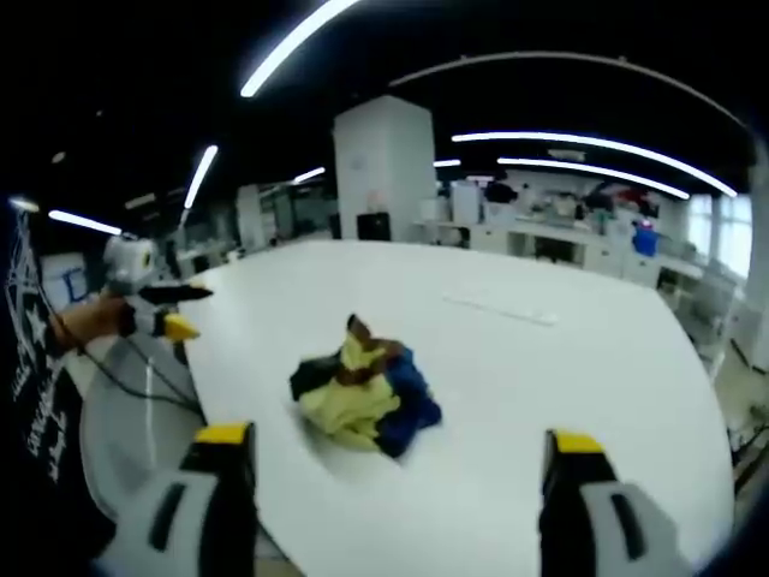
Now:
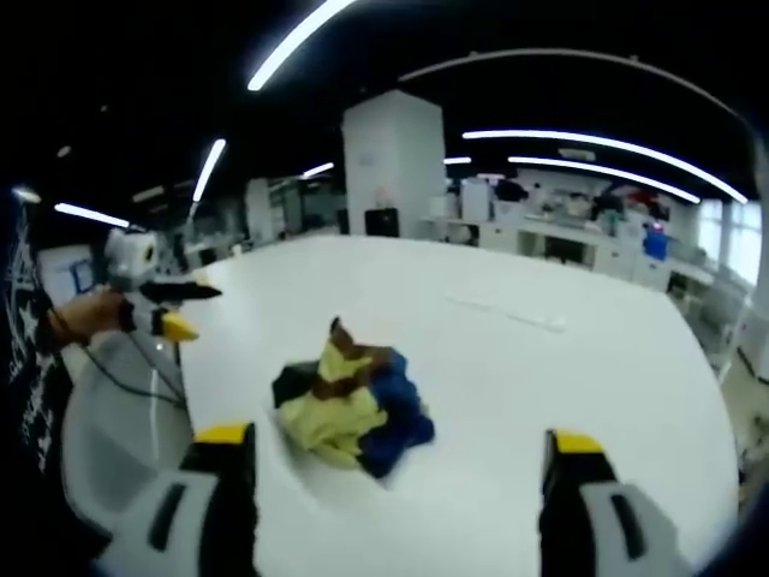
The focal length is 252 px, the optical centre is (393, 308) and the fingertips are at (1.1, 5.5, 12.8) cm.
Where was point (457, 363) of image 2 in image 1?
[457, 355]
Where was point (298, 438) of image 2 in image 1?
[321, 424]
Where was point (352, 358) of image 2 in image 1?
[367, 350]
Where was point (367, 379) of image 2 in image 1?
[383, 367]
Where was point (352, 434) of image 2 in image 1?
[370, 418]
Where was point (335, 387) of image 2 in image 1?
[355, 375]
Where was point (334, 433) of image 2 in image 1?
[354, 418]
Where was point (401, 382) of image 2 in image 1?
[410, 370]
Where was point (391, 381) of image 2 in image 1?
[402, 369]
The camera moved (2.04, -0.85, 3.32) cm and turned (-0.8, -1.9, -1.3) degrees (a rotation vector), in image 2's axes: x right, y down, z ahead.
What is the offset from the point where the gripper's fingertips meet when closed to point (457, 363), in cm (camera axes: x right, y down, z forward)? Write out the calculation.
Same point in image 1: (457, 355)
Lens distortion: small
With the camera's turn undone = (457, 355) rotated by (0.8, 1.9, 1.3) degrees = (465, 353)
Disparity in y = 353 − 363 = -10 px
Pixels from centre = 353 − 308 = 45 px
Depth = (focal length × move down − pixels from centre × move ahead) / disparity = (252 × (-0.85) − 45 × 3.32) / (-10) = (-214.2 − 149.4) / (-10) = -363.6 / (-10) = 36.4 cm
Right of the camera ≈ 9.5 cm
Down from the camera ≈ 8.2 cm
From the fingertips = (right, down, depth) − fingertips = (9.5, 8.2, 36.4) − (1.1, 5.5, 12.8) = (8.4, 2.7, 23.6) cm
Between the fingers? no
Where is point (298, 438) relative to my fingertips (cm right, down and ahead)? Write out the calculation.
Same point in image 1: (321, 424)
Lens distortion: too large to triangulate
Depth ≈ 21.4 cm
Right of the camera ≈ -9.4 cm
Down from the camera ≈ 12.8 cm
From the fingertips = (right, down, depth) − fingertips = (-9.4, 12.8, 21.4) − (1.1, 5.5, 12.8) = (-10.5, 7.3, 8.6) cm
Between the fingers? no
